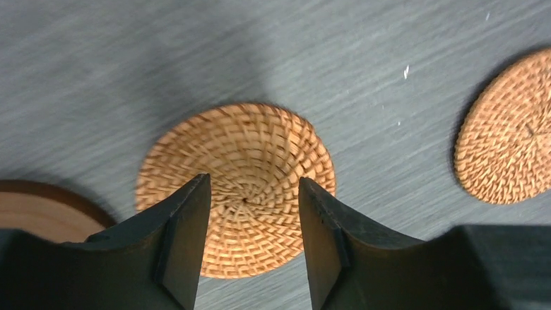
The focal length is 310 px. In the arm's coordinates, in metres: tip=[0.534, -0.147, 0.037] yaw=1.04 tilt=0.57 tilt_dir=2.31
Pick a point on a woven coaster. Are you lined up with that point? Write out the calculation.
Woven coaster: pixel (504, 157)
Where the gripper would land: (249, 170)
Error right in the picture ≈ 0.160 m
Error up in the picture ≈ -0.004 m
Picture right, in the arm's axes = (cos(yaw), sin(yaw)) = (cos(1.04), sin(1.04)) = (0.506, 0.862)
Picture up, in the arm's axes = (-sin(yaw), cos(yaw)) = (-0.862, 0.506)
Move = error right × picture right + error up × picture up = 0.160 × (0.506, 0.862) + (-0.004) × (-0.862, 0.506) = (0.084, 0.136) m
Goal = tip + move = (0.534, -0.147) + (0.084, 0.136) = (0.618, -0.011) m
Length of the move = √(0.084² + 0.136²) = 0.160 m
Lined up (within 0.02 m)? 0.160 ≥ 0.02, so no
